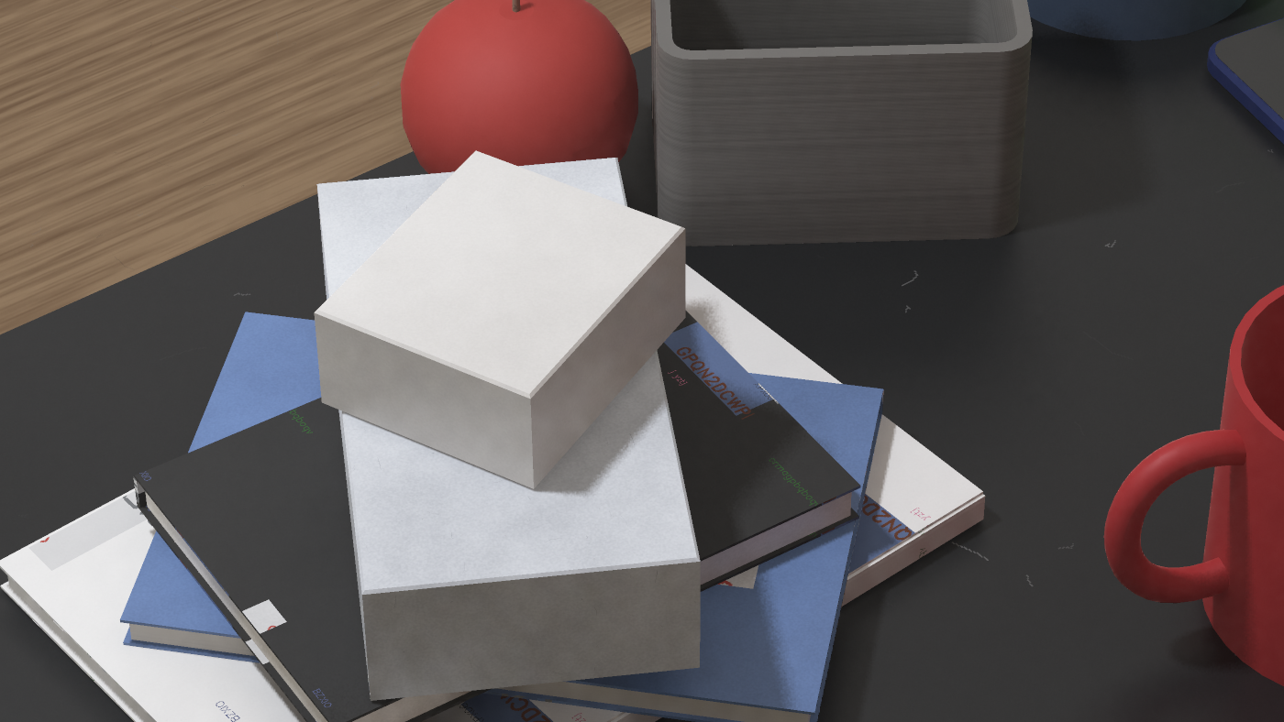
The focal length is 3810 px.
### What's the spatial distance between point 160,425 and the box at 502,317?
173 millimetres

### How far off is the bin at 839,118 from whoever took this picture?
1176 millimetres

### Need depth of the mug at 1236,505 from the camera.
1044 millimetres

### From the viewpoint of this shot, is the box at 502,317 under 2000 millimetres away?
yes

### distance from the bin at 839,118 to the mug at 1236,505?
202 millimetres

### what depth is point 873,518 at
1099 millimetres

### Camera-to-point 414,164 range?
1241 millimetres

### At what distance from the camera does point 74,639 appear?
1065 millimetres

